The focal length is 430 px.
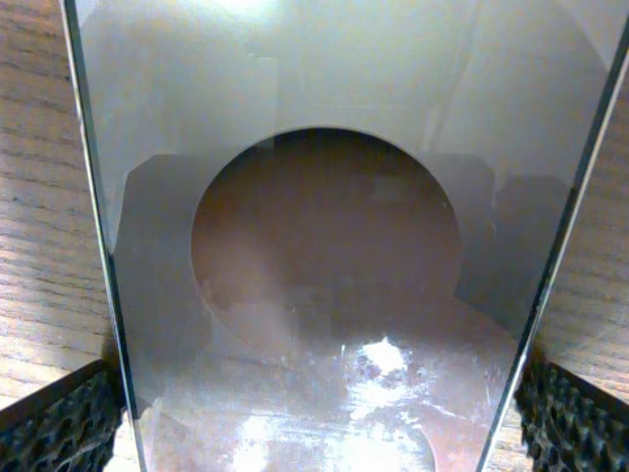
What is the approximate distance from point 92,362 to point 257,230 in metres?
0.052

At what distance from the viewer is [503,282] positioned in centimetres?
7.2

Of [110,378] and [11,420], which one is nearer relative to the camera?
[11,420]

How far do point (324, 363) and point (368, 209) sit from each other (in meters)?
0.033

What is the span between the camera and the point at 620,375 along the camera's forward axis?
0.302 ft

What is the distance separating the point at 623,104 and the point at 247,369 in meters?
0.081

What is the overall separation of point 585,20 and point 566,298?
0.173ft

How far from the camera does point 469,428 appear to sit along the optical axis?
0.087 m

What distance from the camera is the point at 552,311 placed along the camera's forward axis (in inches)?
3.37

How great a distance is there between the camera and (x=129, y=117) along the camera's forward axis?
0.208 ft

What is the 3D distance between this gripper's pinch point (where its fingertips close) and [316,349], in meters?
0.020

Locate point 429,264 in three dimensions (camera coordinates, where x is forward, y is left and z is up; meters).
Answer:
(0.071, -0.019, -0.005)

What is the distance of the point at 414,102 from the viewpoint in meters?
0.060

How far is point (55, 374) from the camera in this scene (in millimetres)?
97

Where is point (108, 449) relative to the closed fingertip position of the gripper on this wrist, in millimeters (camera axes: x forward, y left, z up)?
(2, 49, -15)

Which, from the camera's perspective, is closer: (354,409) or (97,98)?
(97,98)

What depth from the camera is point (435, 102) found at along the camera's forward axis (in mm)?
60

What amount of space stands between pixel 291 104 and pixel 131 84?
2.3 cm

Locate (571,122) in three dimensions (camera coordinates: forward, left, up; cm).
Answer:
(6.1, -3.7, 1.6)

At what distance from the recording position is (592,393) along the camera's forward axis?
0.077m

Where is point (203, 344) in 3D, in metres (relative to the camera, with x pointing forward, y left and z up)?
(0.081, 0.021, -0.020)

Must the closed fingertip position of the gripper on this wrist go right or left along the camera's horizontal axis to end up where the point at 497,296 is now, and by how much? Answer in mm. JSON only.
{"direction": "right", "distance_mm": 30}
